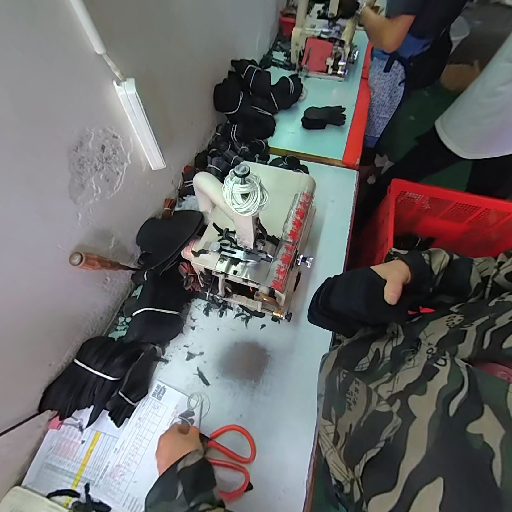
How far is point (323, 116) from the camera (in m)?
0.88
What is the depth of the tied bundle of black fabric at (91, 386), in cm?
50.7
